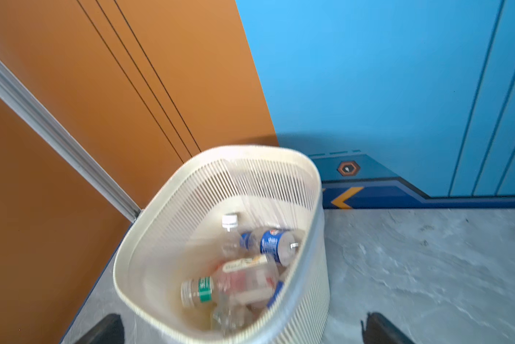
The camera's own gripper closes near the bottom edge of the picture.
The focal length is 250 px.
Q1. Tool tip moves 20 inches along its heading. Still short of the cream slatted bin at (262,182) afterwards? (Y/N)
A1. N

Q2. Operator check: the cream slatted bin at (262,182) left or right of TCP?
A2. right

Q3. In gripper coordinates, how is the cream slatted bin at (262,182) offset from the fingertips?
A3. 1.4 inches right, then 3.6 inches down, then 12.1 inches forward

